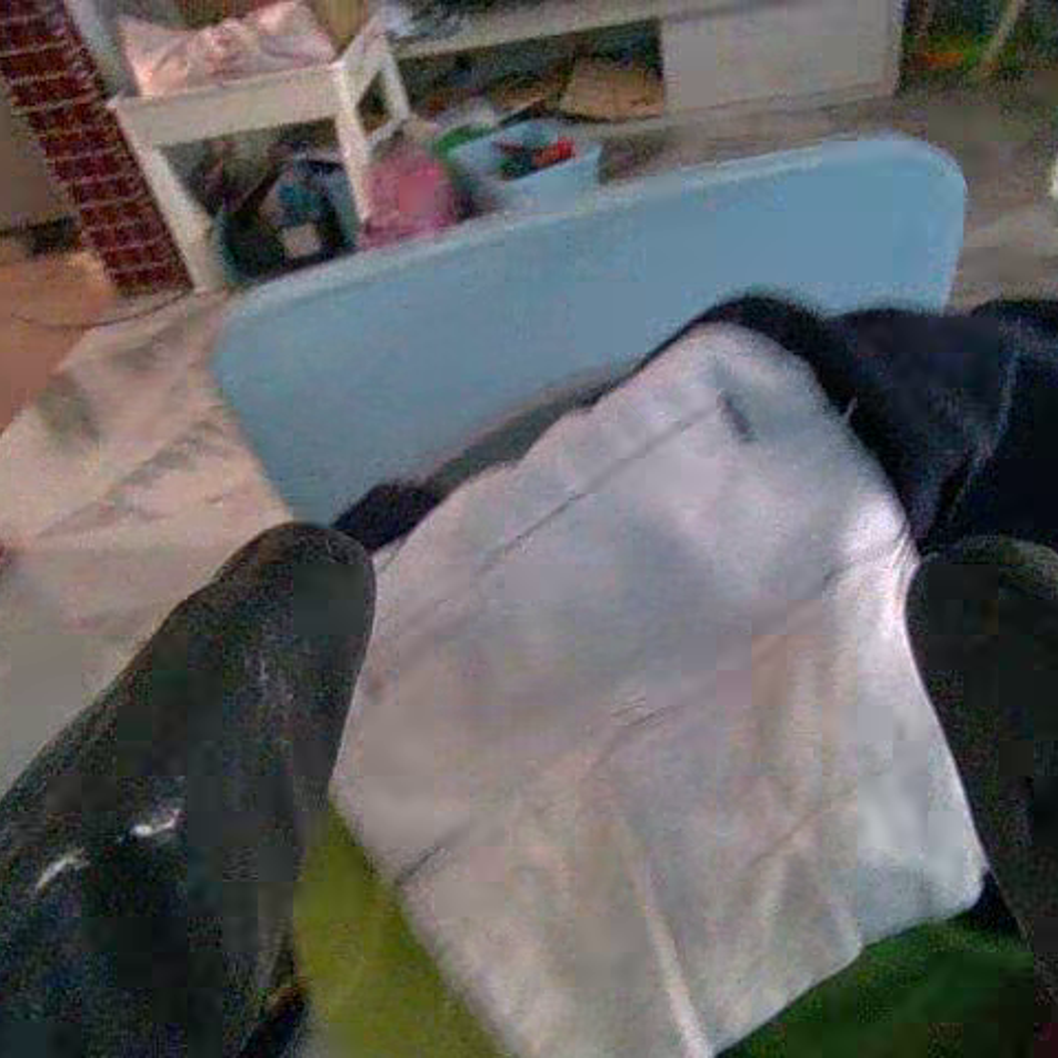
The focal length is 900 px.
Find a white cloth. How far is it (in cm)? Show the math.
Position in the image: (642, 662)
Edges: (500, 468), (822, 977)
Apparent size = √((822 - 500)² + (977 - 468)²) = 602 px
Actual size ≈ 12.3 cm
Distance = focal length × actual size / apparent size = 900 × 12.3 / 602 = 18.4 cm
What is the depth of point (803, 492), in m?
0.18
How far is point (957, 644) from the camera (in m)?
0.09
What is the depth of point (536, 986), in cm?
17.3
